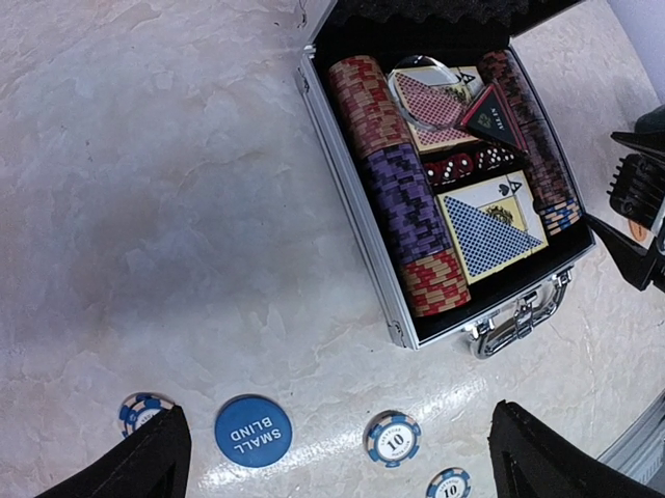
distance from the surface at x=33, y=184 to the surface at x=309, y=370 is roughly 9 inches
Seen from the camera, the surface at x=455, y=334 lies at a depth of 10 inches.
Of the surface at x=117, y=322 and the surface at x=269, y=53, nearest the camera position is the surface at x=117, y=322.
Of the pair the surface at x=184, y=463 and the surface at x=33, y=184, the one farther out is the surface at x=33, y=184.
